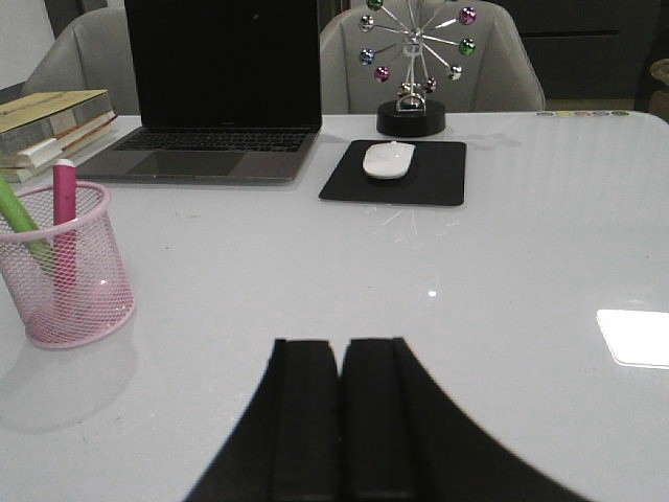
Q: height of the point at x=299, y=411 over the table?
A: Roughly 182 mm
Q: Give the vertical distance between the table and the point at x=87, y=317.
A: Roughly 22 mm
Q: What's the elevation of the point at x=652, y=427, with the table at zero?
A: Roughly 0 mm
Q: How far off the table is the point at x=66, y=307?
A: Roughly 36 mm
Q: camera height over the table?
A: Roughly 253 mm
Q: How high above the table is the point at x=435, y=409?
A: Roughly 183 mm
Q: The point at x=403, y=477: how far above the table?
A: Roughly 182 mm
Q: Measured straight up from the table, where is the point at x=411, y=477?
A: Roughly 182 mm
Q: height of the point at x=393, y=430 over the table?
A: Roughly 180 mm
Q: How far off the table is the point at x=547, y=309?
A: Roughly 0 mm
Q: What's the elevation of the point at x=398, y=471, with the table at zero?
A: Roughly 182 mm
